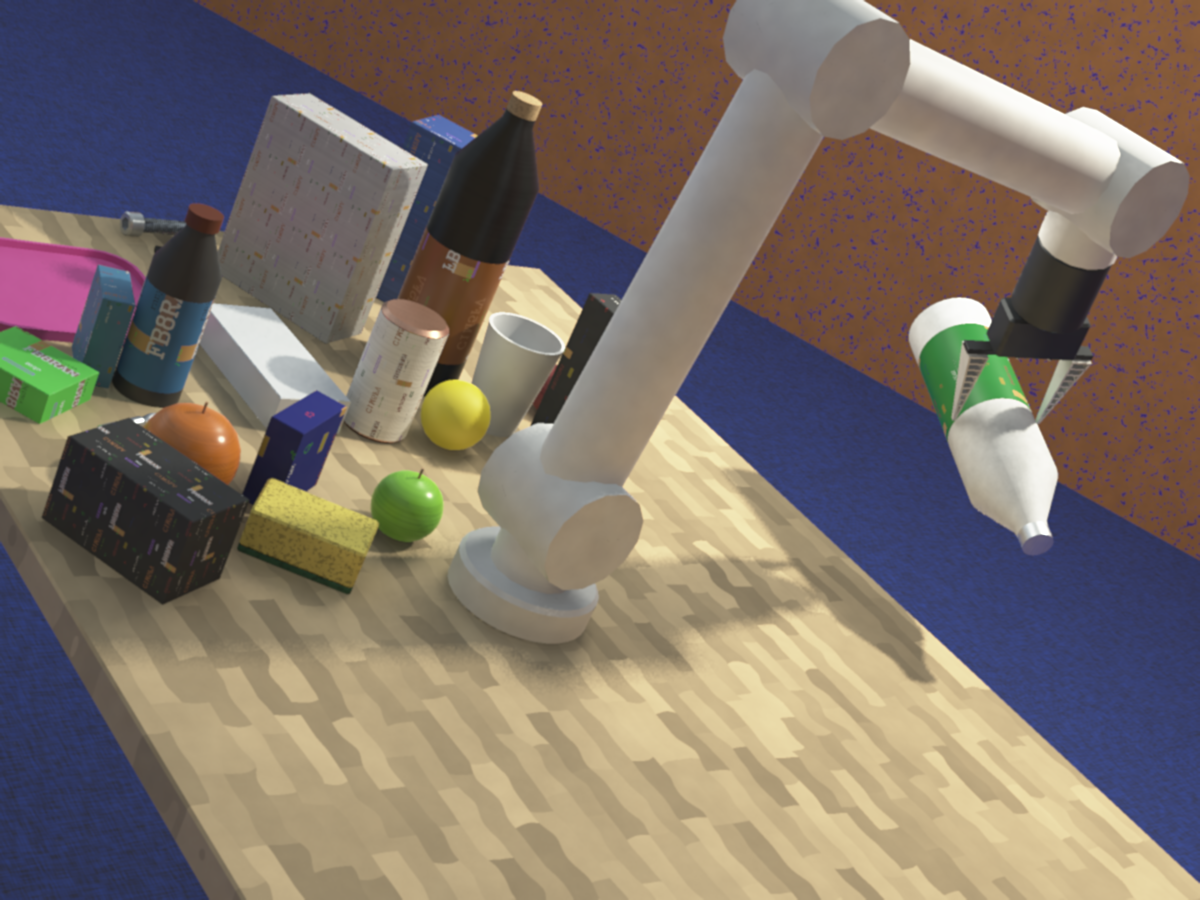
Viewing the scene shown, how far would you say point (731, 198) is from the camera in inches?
53.04

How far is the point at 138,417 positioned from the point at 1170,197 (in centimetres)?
91.3

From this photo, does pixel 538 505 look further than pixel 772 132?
Yes

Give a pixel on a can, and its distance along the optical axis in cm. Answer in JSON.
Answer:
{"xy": [394, 370], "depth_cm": 162.9}

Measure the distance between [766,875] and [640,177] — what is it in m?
3.754

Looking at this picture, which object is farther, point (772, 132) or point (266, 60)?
point (266, 60)

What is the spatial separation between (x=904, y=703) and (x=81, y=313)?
836mm

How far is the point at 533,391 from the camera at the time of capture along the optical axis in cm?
176.3

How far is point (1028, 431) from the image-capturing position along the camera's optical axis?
1.750m

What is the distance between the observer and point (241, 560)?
139.9cm

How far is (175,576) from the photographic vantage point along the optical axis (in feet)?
4.255

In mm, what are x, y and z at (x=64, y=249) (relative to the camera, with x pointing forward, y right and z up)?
(1731, -518, 194)

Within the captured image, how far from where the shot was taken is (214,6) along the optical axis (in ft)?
17.317

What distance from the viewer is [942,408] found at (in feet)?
5.966

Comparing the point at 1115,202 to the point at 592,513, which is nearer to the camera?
the point at 592,513

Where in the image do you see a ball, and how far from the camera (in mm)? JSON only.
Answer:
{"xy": [455, 415], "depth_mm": 1671}

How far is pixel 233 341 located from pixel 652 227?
3.374m

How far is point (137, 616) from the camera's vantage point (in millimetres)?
1281

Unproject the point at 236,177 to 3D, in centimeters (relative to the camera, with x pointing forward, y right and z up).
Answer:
(419.9, -85.3, 64.0)
